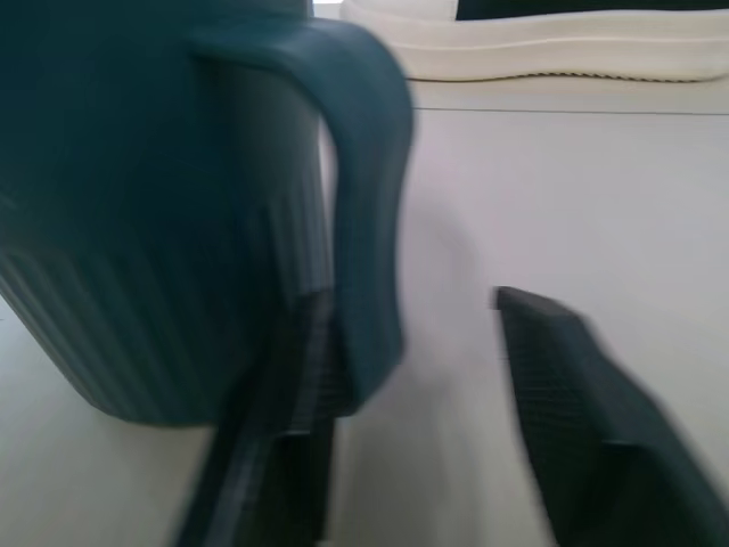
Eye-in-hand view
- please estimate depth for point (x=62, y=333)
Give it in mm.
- 94 mm.
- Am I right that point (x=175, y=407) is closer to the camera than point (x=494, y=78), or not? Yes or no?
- Yes.
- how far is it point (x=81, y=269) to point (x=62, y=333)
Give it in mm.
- 28 mm.
